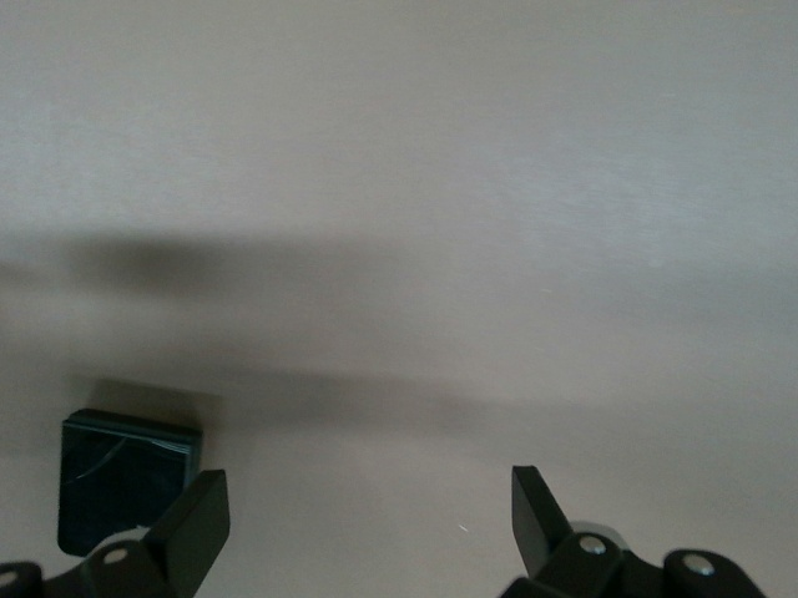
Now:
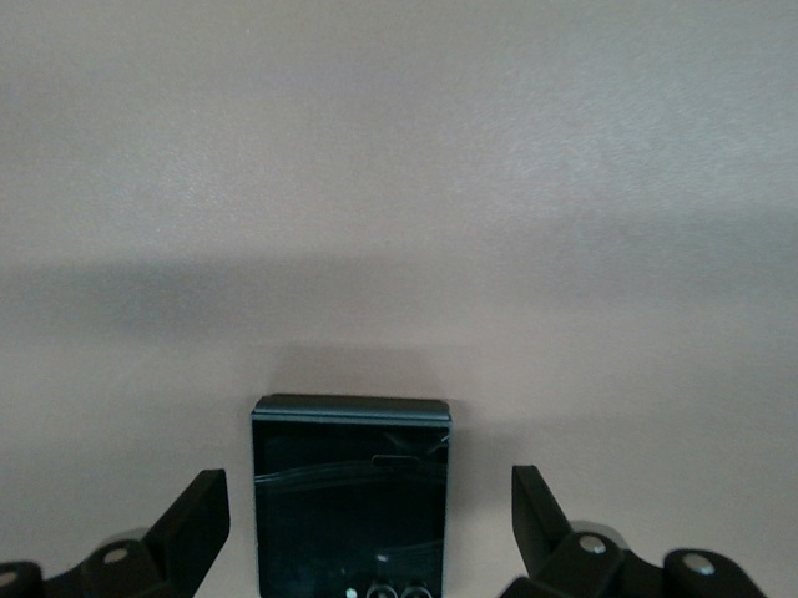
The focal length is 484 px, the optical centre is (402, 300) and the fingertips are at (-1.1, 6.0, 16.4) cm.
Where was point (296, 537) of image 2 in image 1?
[86, 508]
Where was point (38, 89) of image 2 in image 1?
out of view
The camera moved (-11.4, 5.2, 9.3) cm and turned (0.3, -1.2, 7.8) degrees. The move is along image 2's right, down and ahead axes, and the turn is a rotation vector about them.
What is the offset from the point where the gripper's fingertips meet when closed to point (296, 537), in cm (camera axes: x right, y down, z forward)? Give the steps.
In image 1: (86, 508)
Lens distortion: small
Without the rotation = (86, 508) rotated by (-0.3, 1.2, -7.8) degrees = (130, 548)
Shift in x = 130 − 296 = -166 px
Pixels from centre = 130 − 402 = -272 px
Depth = (focal length × move right − pixels from centre × move ahead) / shift = (484 × (-11.4) − (-272) × 9.3) / (-166) = (-5517.6 − (-2529.6)) / (-166) = -2988 / (-166) = 18.0 cm
Right of the camera = (x − centre x) × depth / focal length = (296 − 402) × 18.0 / 484 = -3.9 cm
Down from the camera = (y − centre y) × depth / focal length = (537 − 300) × 18.0 / 484 = 8.8 cm
Offset = (right, down, depth) − fingertips = (-3.9, 8.8, 18.0) − (-1.1, 6.0, 16.4) = (-2.8, 2.8, 1.6) cm
Between the fingers? no
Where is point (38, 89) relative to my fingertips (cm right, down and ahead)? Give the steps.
In image 1: out of view, so can't triangulate
Estimated depth ≈ 16.8 cm
Right of the camera ≈ -12.8 cm
Down from the camera ≈ -7.5 cm
Offset = (right, down, depth) − fingertips = (-12.8, -7.5, 16.8) − (-1.1, 6.0, 16.4) = (-11.7, -13.5, 0.4) cm
Between the fingers? no
